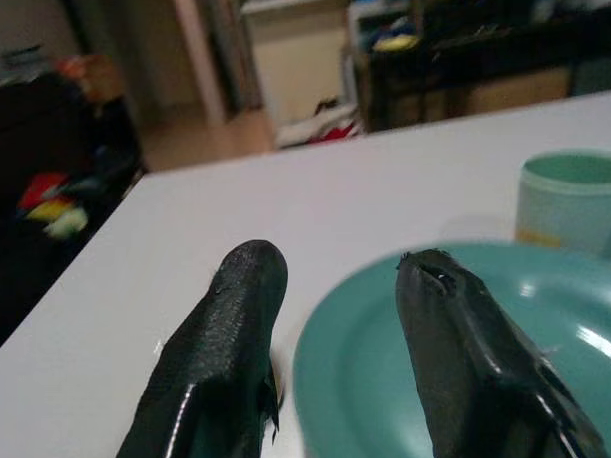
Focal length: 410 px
Question: depth from camera for the spot at pixel (216, 321)
Answer in centimeters. Round it.
Answer: From the lens, the spot at pixel (216, 321) is about 7 cm away.

Question: What's the extra depth of the spot at pixel (88, 255) beyond the spot at pixel (468, 337)? Answer in centimeters. Round it.
Answer: Along the optical axis, the spot at pixel (88, 255) is offset behind the spot at pixel (468, 337) by 47 cm.

Question: Taking depth into account, what's the distance between the spot at pixel (595, 314) and the spot at pixel (529, 224)? Answer in centimeters. Round it.
Answer: Straight-line distance, the spot at pixel (595, 314) to the spot at pixel (529, 224): 9 cm.

Question: Could you check which is nearer to the camera, the spot at pixel (443, 333) or the spot at pixel (607, 214)?
Answer: The nearer to the camera, of the spot at pixel (443, 333) and the spot at pixel (607, 214), is the spot at pixel (443, 333).

Question: Depth estimate for the spot at pixel (595, 314), please. Answer in centimeters. Round it.
Answer: The spot at pixel (595, 314) sits 26 cm from the camera.

Question: What is the depth value of the spot at pixel (529, 224)? Answer in centimeters. Round it.
Answer: The distance between the lens and the spot at pixel (529, 224) is 32 cm.

Question: How far apart are the spot at pixel (216, 321) and the spot at pixel (468, 337) in real space, point to point? Answer in centimeters. Round it.
Answer: The vector from the spot at pixel (216, 321) to the spot at pixel (468, 337) has a length of 4 cm.

